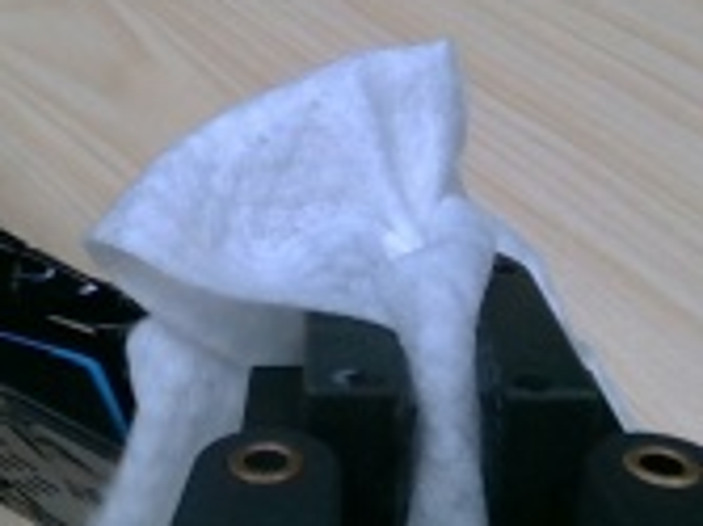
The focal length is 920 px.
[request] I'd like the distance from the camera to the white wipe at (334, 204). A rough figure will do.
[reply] 9 centimeters.
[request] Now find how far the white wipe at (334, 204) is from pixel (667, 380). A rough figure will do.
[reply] I'd say 13 centimeters.
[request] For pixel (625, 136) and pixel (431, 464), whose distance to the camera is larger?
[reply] Pixel (625, 136), by depth.
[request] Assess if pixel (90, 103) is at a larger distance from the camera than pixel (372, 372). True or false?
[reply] True.
